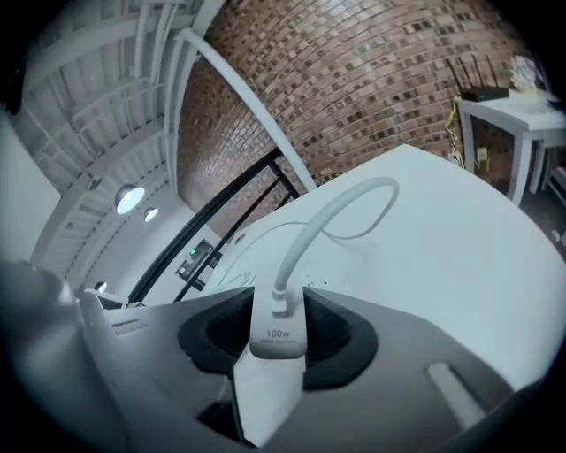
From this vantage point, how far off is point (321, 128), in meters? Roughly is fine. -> 0.83 meters.
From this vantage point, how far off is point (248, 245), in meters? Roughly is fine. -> 0.46 meters.
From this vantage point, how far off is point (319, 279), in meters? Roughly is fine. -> 0.19 meters.
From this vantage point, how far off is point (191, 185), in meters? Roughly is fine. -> 2.85 meters.
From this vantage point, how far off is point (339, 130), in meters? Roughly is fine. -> 0.78 meters.
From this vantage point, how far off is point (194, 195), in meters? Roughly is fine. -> 3.20 meters.
